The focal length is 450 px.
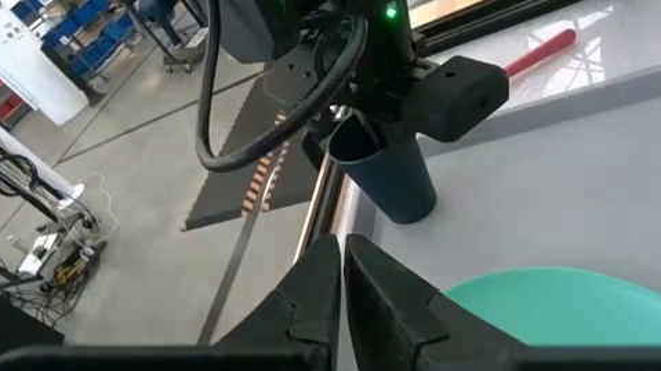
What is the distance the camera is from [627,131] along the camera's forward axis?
40.7 cm

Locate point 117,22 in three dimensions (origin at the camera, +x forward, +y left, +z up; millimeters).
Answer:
(5383, 2675, 2050)

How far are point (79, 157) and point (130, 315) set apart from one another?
9.364ft

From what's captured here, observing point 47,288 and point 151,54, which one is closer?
point 47,288

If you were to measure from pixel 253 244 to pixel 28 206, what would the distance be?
2867 mm

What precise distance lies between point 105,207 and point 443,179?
333.3cm

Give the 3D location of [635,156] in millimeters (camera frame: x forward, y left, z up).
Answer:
(386, -253, 24)

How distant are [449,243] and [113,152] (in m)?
4.170

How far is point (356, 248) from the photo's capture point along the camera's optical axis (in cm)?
9.7

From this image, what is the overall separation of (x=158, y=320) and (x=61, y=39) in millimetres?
4423

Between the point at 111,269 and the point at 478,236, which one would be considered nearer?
the point at 478,236

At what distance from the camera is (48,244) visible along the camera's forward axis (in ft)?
9.699

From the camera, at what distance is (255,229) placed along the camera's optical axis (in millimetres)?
2124

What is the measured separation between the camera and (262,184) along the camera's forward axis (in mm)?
2359

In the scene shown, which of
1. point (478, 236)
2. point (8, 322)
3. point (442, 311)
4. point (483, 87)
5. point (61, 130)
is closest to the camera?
point (442, 311)

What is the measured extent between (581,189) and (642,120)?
0.088 meters

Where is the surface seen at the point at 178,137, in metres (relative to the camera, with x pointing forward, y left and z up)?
(3.408, 1.187, 0.377)

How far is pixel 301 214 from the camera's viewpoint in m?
2.017

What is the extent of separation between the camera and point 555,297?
1.075ft

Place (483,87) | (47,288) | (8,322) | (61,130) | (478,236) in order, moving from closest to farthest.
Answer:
(483,87) → (478,236) → (8,322) → (47,288) → (61,130)

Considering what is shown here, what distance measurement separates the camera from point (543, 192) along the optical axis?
40.8cm

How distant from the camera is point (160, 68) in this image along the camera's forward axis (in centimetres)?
493.3

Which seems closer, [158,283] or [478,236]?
[478,236]
